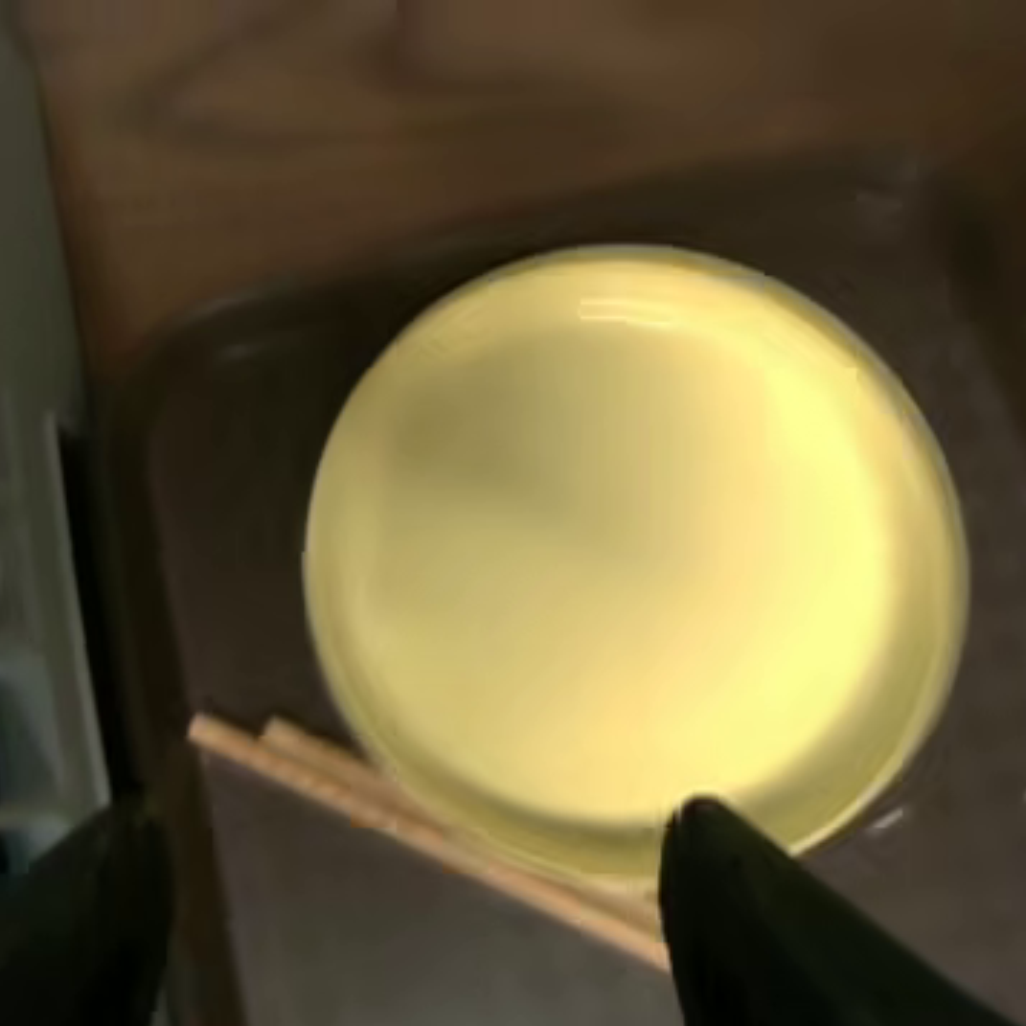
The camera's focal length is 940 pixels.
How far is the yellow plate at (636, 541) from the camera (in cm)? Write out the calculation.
True span ≈ 18.7 cm
Edge pixels: (311, 623), (951, 498)
Span in the image = √((951 − 311)² + (623 − 498)²) = 652 px
Distance from the camera = focal length × true span ÷ span in the image = 940 × 18.7 ÷ 652 = 27.0 cm
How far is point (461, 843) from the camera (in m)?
0.268
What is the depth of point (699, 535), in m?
0.286
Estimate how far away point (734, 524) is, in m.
0.286
